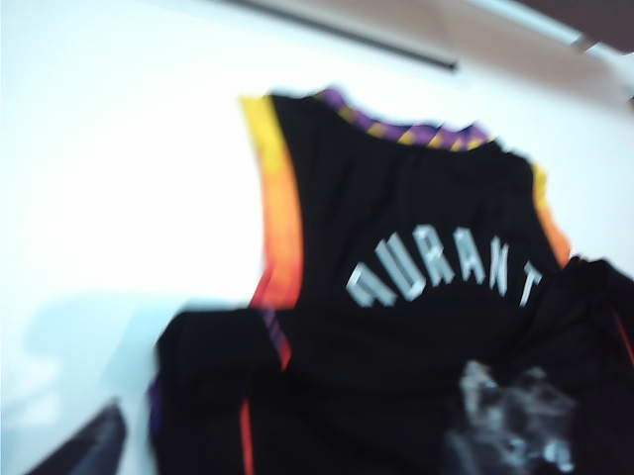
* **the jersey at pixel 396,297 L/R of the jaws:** Right
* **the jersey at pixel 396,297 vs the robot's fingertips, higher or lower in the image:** Higher
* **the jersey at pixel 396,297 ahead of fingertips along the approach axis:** 17.2 centimeters
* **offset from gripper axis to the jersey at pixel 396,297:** 5.4 centimeters to the right / 9.5 centimeters down
